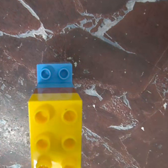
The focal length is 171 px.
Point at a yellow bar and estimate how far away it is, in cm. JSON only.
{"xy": [56, 148], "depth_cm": 10.3}
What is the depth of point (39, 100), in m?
0.100
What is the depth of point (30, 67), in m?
0.207
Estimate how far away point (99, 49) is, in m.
0.207
